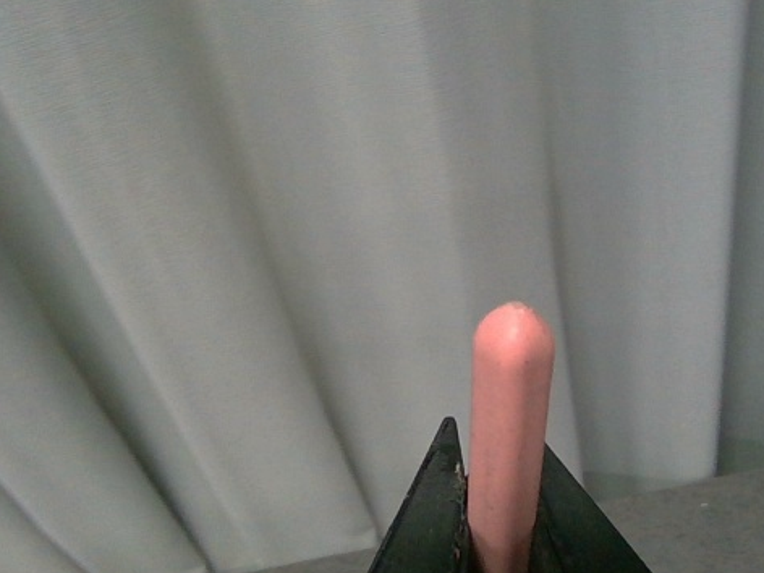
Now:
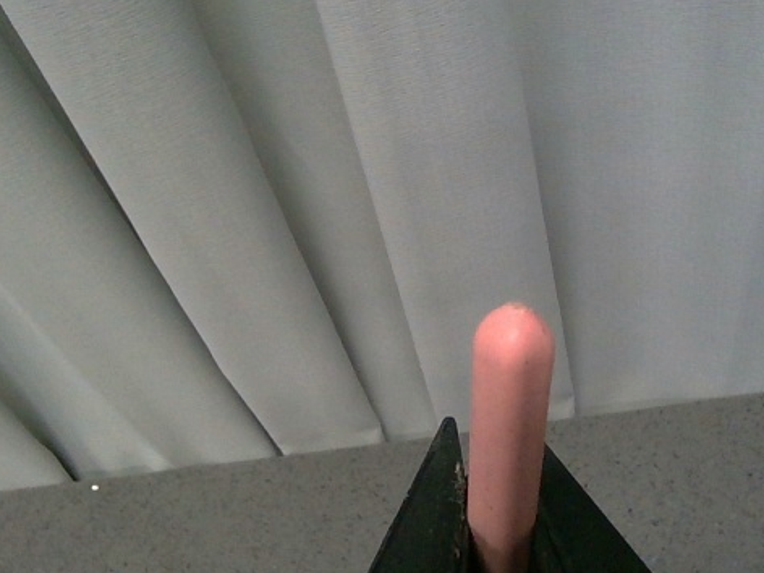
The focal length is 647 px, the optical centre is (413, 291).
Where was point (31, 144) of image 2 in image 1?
out of view
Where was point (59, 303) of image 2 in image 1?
out of view
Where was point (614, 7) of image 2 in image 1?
[336, 233]
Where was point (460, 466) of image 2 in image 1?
on the gripper
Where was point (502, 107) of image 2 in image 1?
[251, 312]
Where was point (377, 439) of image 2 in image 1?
out of view
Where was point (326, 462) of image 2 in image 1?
out of view
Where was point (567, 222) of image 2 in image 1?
[337, 386]
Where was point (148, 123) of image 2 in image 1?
out of view
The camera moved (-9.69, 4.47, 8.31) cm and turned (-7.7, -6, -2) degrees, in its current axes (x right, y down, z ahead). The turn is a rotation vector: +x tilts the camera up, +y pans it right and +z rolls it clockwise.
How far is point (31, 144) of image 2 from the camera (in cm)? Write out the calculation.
Match in image 1: out of view, so can't triangulate
Depth by eye ~ 32.0 cm
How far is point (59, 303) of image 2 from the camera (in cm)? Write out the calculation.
Match in image 1: out of view, so can't triangulate
Depth by eye ~ 38.6 cm
